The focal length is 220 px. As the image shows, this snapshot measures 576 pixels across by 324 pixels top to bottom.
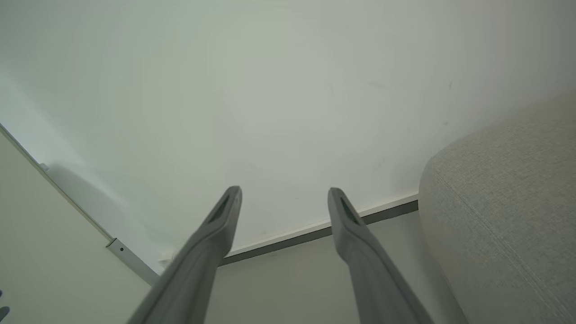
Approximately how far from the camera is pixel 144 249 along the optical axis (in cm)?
102.7

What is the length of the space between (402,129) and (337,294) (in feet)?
1.65

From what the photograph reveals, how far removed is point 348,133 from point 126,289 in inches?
37.60

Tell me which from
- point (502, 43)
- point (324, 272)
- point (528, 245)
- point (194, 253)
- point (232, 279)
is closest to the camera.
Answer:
point (194, 253)

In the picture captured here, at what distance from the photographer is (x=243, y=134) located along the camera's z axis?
2.195ft

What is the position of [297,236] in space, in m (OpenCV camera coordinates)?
(0.042, 0.226, 0.853)

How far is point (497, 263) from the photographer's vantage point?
0.22 m

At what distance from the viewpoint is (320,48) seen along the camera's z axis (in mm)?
528

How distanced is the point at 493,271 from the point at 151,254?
1.23 meters

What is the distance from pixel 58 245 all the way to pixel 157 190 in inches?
12.98

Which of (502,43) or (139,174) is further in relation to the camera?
(139,174)

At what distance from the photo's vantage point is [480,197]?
0.27 meters

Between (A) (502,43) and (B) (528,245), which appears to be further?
(A) (502,43)

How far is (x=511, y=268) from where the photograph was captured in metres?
0.21

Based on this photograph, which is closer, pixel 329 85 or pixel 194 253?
pixel 194 253

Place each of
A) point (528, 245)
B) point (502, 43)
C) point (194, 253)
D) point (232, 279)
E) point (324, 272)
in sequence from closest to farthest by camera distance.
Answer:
point (194, 253) < point (528, 245) < point (502, 43) < point (324, 272) < point (232, 279)

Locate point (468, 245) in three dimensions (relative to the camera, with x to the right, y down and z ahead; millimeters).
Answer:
(230, 83, 267)

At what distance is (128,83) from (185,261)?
77.6cm

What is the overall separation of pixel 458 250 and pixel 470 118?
0.45m

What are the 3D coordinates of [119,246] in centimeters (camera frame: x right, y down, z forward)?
(-63.2, 25.5, 81.0)

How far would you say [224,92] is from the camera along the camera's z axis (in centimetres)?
61.2

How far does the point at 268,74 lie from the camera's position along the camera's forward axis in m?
0.57

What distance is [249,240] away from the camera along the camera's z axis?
90.4cm
